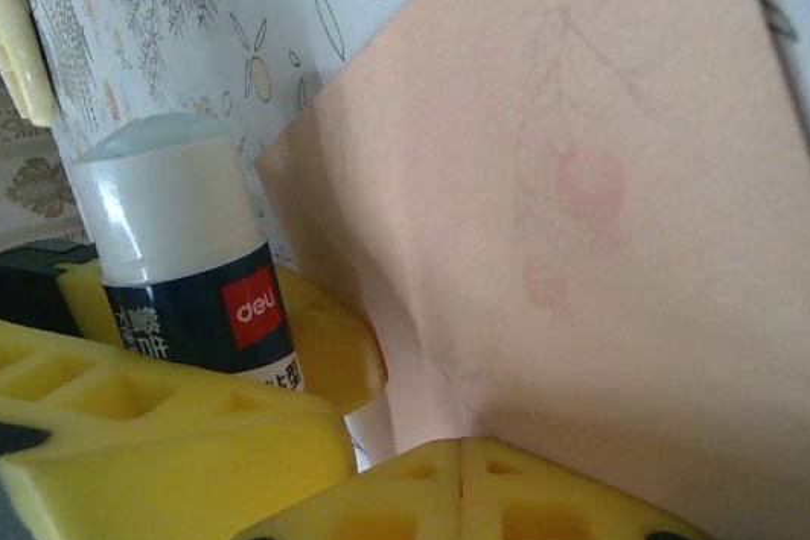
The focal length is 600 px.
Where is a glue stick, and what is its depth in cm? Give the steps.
Position in the image: (183, 259)
Endpoints: (142, 120), (217, 371)
Span in the image = √((217 − 142)² + (371 − 120)²) = 262 px
Physical span ≈ 3.8 cm
Depth = focal length × physical span / span in the image = 600 × 3.8 / 262 = 8.7 cm
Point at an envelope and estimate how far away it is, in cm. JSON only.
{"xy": [647, 181], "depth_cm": 5.4}
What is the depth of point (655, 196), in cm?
5.4
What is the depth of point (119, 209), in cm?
8.1
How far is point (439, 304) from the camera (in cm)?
8.8
